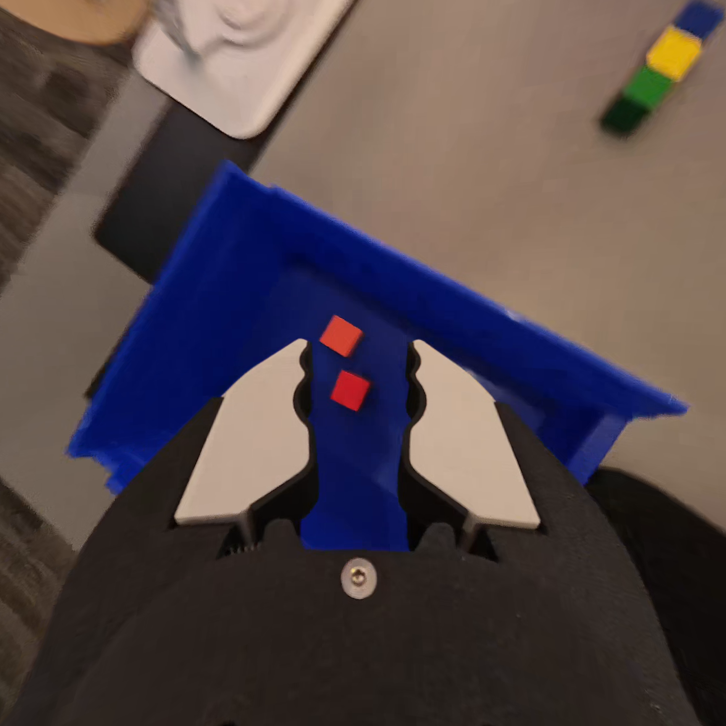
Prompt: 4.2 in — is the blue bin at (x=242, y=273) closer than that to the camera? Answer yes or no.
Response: no

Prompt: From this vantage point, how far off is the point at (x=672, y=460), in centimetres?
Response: 23.2 cm

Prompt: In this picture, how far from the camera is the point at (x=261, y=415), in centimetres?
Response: 8.6 cm

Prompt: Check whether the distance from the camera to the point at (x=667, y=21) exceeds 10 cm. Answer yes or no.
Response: yes

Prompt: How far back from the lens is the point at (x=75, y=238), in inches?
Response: 12.8 in

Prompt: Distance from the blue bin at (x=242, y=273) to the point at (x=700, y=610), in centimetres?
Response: 40.6 cm

